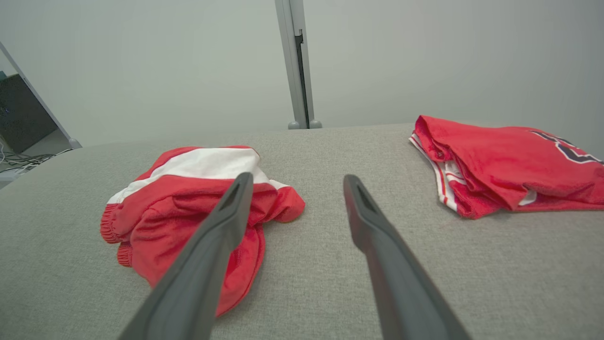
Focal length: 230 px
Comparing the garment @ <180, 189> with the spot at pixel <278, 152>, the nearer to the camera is the garment @ <180, 189>.
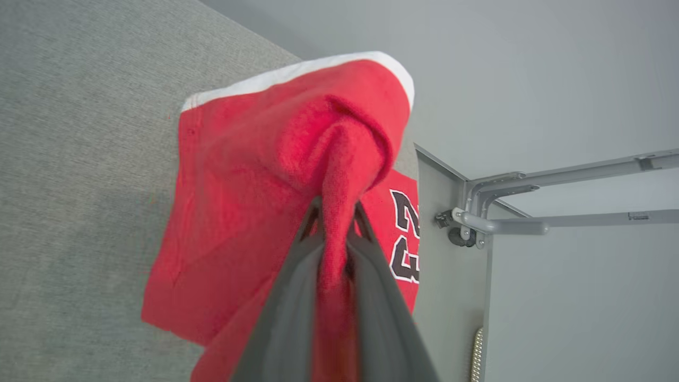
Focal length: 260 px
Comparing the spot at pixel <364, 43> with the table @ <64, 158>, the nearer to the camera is the table @ <64, 158>.
